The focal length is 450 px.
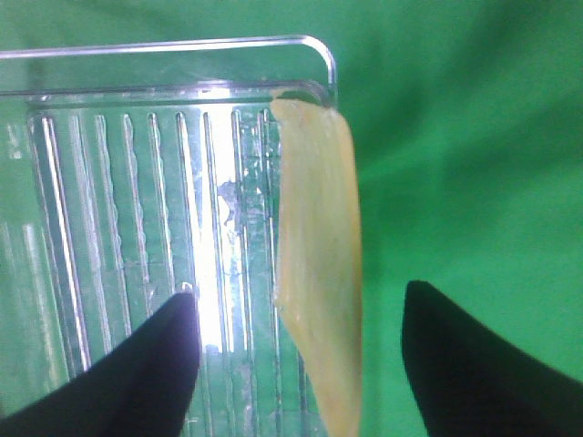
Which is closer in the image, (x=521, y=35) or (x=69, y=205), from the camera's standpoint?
(x=521, y=35)

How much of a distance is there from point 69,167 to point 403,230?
0.451 ft

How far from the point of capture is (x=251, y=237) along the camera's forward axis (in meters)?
0.187

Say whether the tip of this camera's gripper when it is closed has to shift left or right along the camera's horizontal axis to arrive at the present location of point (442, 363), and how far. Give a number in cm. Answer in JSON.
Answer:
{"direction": "right", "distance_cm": 3.0}

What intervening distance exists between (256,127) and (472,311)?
11.4 centimetres

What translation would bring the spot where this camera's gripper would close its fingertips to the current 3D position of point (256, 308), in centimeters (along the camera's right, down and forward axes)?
(-1.5, 1.4, 7.4)

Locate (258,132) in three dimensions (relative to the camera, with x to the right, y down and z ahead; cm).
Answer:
(-1.3, -2.7, 17.6)

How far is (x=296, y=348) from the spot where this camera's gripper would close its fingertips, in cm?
7.8

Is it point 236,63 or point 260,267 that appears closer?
point 236,63

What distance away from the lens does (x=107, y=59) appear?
0.175 m

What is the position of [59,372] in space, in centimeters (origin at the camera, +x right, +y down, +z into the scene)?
(-10.7, 7.9, 21.2)

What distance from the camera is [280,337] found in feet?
0.644

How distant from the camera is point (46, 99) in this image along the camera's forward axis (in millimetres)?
182

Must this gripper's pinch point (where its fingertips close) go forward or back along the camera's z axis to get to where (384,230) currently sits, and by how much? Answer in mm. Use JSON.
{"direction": "forward", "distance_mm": 59}

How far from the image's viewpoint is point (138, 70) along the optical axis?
0.174 meters

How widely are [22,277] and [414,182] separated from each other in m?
0.173

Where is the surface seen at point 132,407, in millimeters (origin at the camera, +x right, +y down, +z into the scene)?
(-26, 34, 75)

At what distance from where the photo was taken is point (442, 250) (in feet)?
0.589

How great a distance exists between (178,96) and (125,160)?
35mm

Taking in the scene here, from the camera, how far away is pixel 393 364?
7.66 inches

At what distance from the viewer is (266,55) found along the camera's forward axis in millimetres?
168

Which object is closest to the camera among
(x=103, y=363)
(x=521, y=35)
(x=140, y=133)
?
(x=103, y=363)

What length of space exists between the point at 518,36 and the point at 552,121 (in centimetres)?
3.2

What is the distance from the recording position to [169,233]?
19.1cm

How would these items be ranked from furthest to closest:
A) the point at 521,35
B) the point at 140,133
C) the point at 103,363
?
the point at 140,133 → the point at 521,35 → the point at 103,363

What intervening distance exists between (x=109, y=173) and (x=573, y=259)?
0.185 m

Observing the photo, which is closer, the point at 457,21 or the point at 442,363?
the point at 442,363
